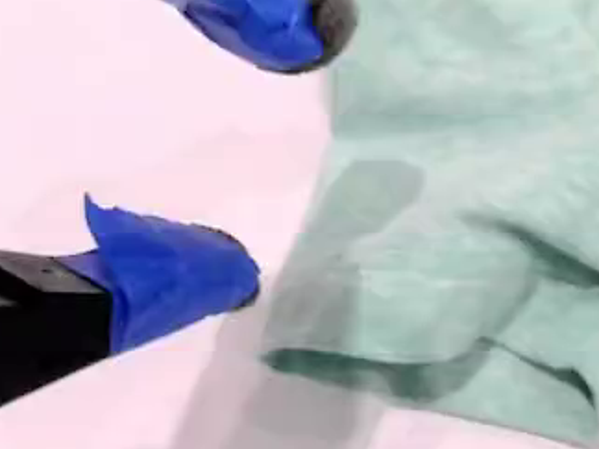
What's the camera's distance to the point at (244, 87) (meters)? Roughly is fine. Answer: roughly 0.22 m
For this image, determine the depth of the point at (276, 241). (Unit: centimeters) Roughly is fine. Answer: roughly 19 cm
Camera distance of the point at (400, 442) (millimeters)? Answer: roughly 156 mm
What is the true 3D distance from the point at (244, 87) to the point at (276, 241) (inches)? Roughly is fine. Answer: roughly 2 in
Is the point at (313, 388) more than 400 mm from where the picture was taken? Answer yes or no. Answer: no
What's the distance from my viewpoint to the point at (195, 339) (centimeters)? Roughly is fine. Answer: roughly 20 cm
